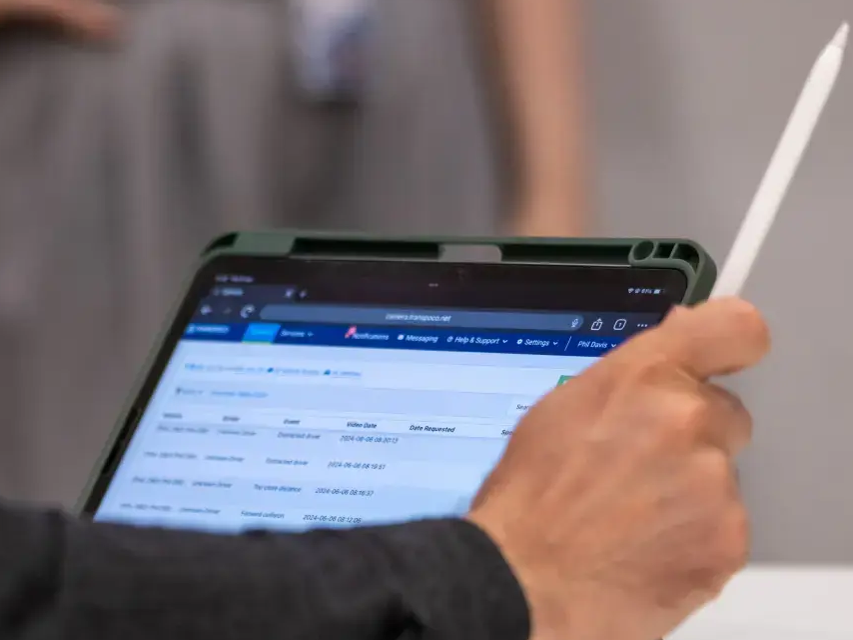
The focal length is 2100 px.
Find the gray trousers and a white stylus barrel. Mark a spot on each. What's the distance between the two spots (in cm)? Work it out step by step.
Gray trousers: pixel (165, 181), depth ≈ 151.0 cm
White stylus barrel: pixel (781, 166), depth ≈ 90.8 cm
Gap across the image ≈ 33.1 cm
Depth gap = 151.0 − 90.8 = 60.2 cm
Total distance = √(gap across the image² + depth gap²) = √(33.1² + 60.2²) = 68.7 cm
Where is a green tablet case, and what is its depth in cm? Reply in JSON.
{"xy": [468, 250], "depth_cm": 104.3}
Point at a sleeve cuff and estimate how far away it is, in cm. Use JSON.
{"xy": [461, 609], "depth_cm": 82.5}
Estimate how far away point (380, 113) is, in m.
1.474
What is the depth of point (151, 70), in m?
1.486
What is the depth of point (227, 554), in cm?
81.9
